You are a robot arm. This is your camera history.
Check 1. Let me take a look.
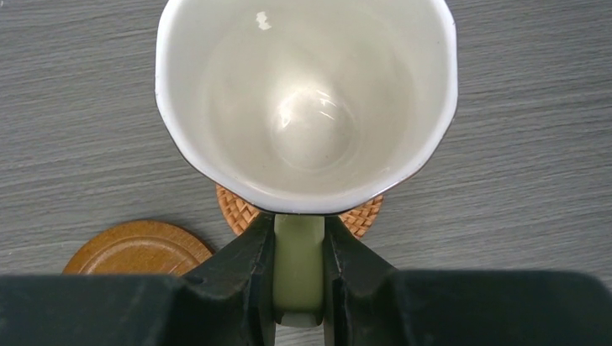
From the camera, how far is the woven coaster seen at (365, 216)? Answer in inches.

8.9

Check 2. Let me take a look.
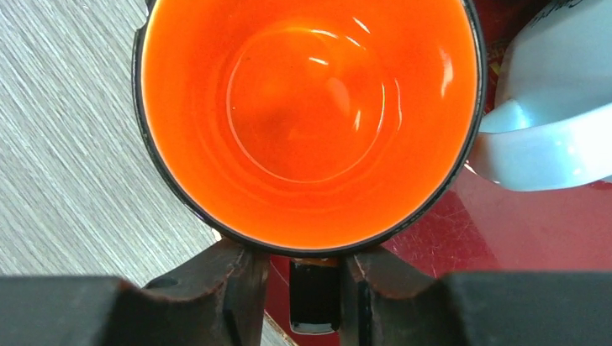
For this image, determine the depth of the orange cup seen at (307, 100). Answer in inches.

4.9

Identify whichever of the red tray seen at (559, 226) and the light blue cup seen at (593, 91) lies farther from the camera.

red tray

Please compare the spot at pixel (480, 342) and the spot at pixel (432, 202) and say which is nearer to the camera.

spot at pixel (480, 342)

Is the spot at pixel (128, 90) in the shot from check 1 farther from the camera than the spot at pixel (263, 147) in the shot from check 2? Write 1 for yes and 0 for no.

1

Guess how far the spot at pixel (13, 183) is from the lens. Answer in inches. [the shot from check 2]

7.0

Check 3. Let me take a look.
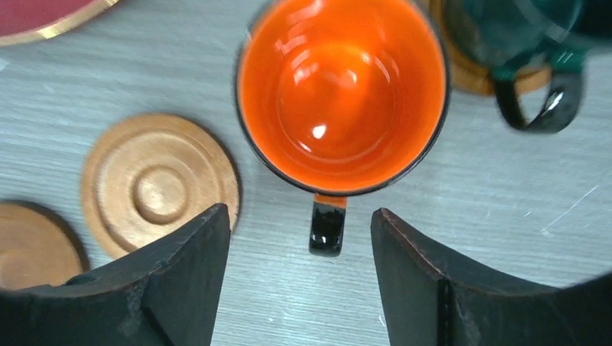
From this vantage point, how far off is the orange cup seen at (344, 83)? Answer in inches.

8.5

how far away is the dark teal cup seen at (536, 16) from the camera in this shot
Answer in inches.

5.5

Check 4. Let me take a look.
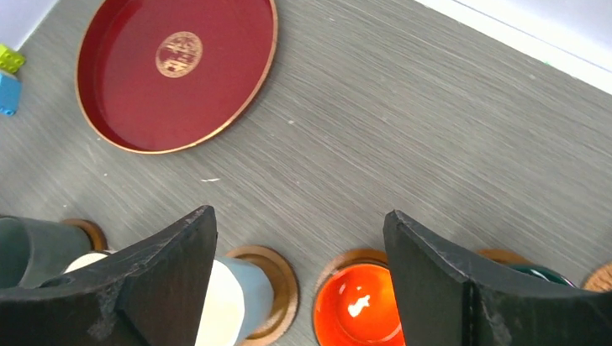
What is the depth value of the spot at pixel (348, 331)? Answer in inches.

14.3

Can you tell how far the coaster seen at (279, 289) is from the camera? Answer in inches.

15.5

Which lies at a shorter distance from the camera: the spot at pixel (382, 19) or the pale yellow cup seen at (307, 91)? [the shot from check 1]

spot at pixel (382, 19)

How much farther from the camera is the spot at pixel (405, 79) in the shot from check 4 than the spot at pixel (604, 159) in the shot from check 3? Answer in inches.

7.6

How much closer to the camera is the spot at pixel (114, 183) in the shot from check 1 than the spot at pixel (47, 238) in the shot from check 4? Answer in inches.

6.4

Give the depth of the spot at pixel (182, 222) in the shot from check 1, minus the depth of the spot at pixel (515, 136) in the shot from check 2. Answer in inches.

5.5

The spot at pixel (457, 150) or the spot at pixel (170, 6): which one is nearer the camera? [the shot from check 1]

spot at pixel (170, 6)

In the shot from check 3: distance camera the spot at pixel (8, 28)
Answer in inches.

9.6

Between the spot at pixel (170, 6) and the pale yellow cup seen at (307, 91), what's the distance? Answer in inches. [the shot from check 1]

2.2

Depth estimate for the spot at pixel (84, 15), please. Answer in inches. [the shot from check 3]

8.5

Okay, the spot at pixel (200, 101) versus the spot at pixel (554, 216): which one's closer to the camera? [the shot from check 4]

spot at pixel (554, 216)

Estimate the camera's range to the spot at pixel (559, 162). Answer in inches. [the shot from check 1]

9.3

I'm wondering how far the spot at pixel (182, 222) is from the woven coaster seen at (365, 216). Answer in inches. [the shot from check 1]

4.6

